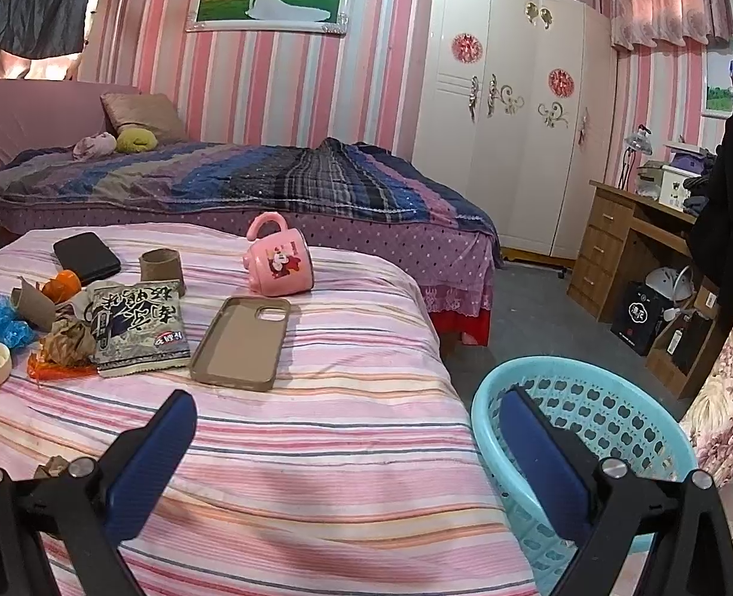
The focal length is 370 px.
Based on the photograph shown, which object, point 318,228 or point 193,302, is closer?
point 193,302

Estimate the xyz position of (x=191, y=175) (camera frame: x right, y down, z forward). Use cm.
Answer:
(-56.2, -39.1, 104.3)

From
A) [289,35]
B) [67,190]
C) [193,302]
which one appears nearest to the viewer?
[193,302]

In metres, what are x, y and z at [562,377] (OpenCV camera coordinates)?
(0.225, 0.092, 0.374)

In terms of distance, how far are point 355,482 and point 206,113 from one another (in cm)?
307.8

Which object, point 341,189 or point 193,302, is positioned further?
point 341,189

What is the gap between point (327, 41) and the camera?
7.719ft

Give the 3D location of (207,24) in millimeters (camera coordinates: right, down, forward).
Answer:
(-1250, -2190, 2153)

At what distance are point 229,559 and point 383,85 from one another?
3.006 m

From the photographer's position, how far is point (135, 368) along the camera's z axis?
26.4 cm

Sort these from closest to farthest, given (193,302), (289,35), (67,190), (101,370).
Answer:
(101,370) → (193,302) → (67,190) → (289,35)

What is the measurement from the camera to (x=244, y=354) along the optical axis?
32.2 centimetres

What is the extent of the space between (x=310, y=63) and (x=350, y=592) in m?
3.038

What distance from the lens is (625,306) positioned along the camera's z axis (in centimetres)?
161.9

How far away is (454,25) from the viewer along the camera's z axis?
186.1 cm

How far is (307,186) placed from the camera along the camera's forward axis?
1030 mm

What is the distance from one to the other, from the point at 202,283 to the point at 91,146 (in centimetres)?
167.6

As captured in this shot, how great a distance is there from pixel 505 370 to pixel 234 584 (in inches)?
11.73

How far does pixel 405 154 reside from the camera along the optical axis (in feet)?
9.163

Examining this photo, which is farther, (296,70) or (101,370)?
(296,70)

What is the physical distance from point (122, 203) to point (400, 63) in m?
2.442

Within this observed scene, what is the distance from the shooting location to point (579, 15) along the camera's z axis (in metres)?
1.795

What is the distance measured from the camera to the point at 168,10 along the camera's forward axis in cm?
203.2
